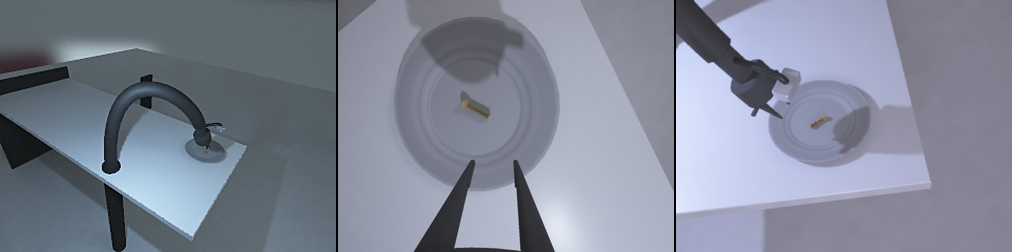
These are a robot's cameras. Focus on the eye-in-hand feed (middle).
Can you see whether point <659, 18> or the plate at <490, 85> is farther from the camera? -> point <659, 18>
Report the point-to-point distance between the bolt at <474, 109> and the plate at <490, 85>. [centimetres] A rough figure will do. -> 4
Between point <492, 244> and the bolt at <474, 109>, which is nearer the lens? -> bolt at <474, 109>
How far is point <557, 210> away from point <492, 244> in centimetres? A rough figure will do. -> 12
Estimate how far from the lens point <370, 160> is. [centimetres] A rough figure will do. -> 24
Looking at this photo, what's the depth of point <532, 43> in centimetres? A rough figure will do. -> 17
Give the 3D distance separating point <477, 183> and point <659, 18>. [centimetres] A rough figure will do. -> 120
